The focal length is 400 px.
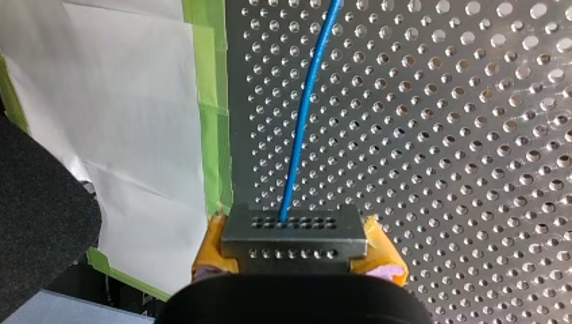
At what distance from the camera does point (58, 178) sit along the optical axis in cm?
66.7

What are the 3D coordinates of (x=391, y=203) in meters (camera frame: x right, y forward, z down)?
(0.098, 0.383, 0.028)

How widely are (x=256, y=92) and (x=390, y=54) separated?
0.138 meters

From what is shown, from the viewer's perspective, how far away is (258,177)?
0.451 metres

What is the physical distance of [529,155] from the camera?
1.018ft

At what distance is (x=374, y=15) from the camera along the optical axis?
1.039ft

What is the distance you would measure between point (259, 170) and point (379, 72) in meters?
0.173

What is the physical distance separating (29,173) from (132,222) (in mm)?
178

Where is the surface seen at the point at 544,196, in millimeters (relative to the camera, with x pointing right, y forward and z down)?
(198, 315, 18)

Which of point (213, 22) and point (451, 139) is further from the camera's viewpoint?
point (213, 22)

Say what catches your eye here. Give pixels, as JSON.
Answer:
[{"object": "grey perforated connector", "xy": [293, 226]}, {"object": "blue cable", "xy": [306, 107]}]

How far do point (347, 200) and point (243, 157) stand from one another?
12.4cm

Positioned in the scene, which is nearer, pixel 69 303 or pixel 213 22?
pixel 213 22

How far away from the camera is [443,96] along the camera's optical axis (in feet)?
1.044

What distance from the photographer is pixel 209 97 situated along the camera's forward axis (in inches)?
17.13

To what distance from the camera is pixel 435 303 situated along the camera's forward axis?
0.409m

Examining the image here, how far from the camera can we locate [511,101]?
299 millimetres

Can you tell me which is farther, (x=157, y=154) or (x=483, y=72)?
(x=157, y=154)
